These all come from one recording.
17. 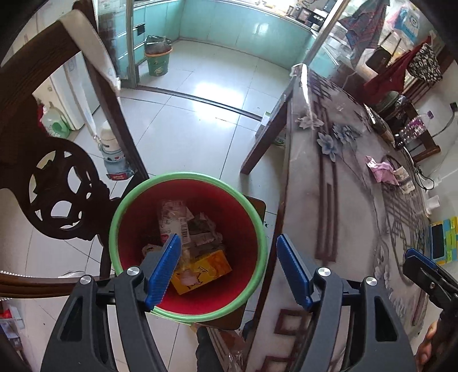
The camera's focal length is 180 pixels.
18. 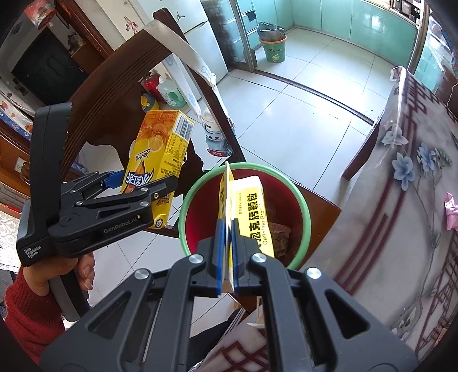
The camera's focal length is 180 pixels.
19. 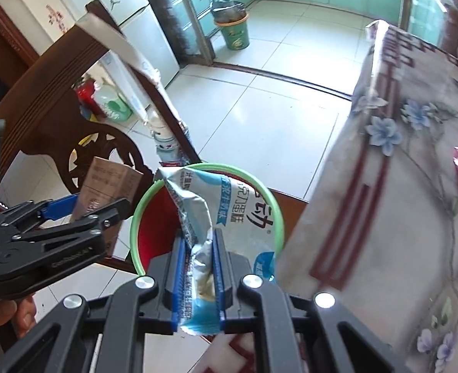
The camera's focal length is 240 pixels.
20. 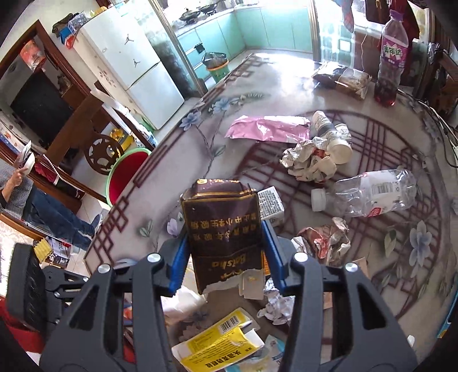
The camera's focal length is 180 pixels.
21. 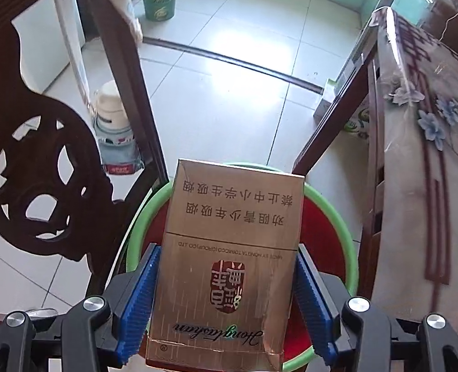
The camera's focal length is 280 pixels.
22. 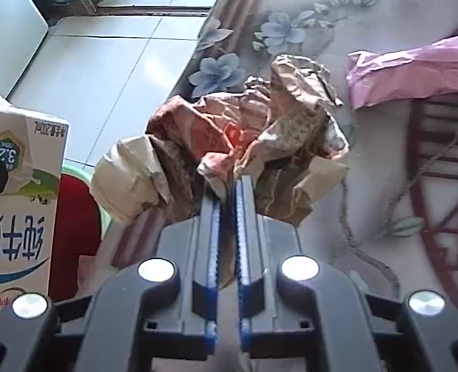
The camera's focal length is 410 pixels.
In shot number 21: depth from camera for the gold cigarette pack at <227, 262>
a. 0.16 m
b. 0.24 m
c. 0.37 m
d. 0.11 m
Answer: d
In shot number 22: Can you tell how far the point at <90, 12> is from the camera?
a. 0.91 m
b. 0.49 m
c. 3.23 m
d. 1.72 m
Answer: d
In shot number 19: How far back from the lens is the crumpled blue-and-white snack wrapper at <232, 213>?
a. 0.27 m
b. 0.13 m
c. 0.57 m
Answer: b
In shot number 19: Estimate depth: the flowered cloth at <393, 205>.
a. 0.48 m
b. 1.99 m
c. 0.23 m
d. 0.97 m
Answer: c
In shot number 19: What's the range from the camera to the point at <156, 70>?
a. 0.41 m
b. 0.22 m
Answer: a
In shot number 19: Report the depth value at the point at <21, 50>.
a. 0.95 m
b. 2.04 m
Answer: a
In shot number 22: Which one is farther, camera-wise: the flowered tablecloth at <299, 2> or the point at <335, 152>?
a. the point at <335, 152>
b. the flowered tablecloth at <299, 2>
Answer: b
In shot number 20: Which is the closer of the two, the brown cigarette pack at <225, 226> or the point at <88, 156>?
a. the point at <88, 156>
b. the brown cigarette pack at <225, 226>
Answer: b
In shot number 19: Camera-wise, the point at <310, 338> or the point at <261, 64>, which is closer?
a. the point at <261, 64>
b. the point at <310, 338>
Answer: b
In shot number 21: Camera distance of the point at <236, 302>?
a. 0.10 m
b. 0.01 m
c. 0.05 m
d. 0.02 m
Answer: a
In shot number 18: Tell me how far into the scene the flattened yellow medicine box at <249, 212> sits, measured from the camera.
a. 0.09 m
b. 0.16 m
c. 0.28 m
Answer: b
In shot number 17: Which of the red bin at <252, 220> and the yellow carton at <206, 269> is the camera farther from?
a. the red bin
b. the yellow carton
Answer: b
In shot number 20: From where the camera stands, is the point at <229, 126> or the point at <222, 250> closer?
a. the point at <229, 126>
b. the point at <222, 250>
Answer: b
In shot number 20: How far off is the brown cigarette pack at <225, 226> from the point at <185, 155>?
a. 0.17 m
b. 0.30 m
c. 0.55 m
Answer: b
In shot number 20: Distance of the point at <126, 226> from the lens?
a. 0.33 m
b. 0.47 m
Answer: a
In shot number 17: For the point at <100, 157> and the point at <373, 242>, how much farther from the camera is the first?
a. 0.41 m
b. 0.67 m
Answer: b
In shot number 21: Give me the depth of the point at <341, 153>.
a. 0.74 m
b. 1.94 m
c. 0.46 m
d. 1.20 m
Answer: d
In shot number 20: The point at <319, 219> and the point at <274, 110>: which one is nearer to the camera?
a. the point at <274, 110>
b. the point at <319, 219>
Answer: b
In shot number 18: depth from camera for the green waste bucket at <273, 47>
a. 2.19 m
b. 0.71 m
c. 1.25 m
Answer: c
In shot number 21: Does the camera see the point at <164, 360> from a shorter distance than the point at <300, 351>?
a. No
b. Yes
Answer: b
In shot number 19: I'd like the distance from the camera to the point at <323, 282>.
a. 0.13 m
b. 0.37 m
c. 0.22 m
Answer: c
